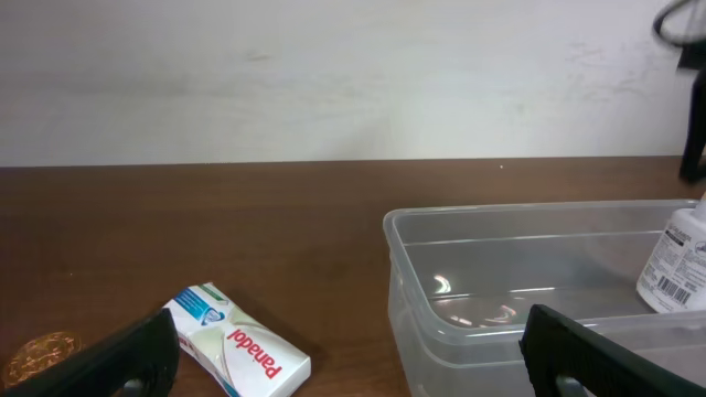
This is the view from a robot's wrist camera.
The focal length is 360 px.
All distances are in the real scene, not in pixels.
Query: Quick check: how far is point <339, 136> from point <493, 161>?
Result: roughly 29.4 centimetres
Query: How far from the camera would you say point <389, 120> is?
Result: Its depth is about 61.1 centimetres.
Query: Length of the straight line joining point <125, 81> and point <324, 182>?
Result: ~32.7 centimetres
